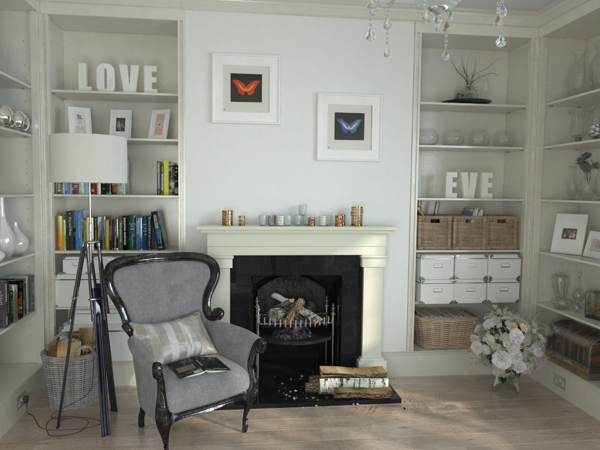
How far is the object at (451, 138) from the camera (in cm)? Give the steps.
Opposite edges: (441, 137), (464, 137)
Physical size ~ 18.0 cm
Apparent size = 464 - 441 = 23 px
Focal length ~ 520 px
Depth = focal length * physical size / apparent size = 520 * 18.0 / 23 = 407.0 cm
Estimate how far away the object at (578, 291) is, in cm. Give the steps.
Opposite edges: (578, 272), (578, 308)
Physical size ~ 27.9 cm
Apparent size = 308 - 272 = 36 px
Depth = focal length * physical size / apparent size = 520 * 27.9 / 36 = 403.0 cm
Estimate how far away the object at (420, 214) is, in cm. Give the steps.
Opposite edges: (417, 201), (418, 228)
Physical size ~ 21.9 cm
Apparent size = sqrt((418 - 417)**2 + (228 - 201)**2) = 27 px
Depth = focal length * physical size / apparent size = 520 * 21.9 / 27 = 421.8 cm
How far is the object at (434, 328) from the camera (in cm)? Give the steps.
Opposite edges: (433, 307), (432, 347)
Physical size ~ 33.1 cm
Apparent size = sqrt((433 - 432)**2 + (347 - 307)**2) = 40 px
Depth = focal length * physical size / apparent size = 520 * 33.1 / 40 = 430.3 cm
